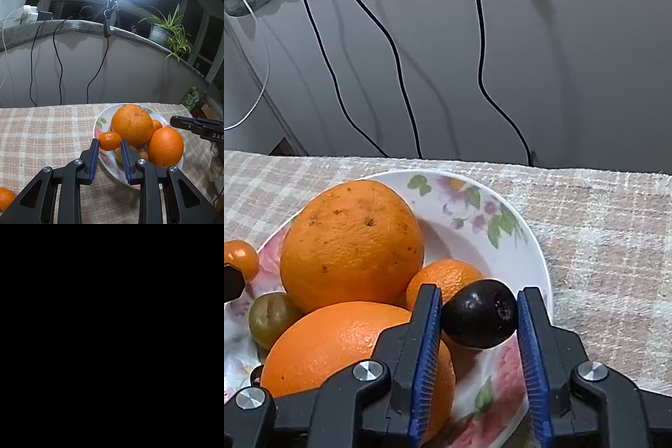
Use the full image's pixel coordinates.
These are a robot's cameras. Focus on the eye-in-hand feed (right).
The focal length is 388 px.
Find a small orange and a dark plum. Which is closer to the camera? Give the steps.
Small orange: pixel (446, 275), depth ≈ 15.7 cm
Dark plum: pixel (478, 313), depth ≈ 11.0 cm
Compare the depths: 11.0 < 15.7
Closer: dark plum
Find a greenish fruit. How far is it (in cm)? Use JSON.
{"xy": [271, 317], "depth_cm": 16.5}
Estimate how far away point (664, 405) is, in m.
0.070
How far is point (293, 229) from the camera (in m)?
0.172
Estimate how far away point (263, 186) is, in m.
0.314
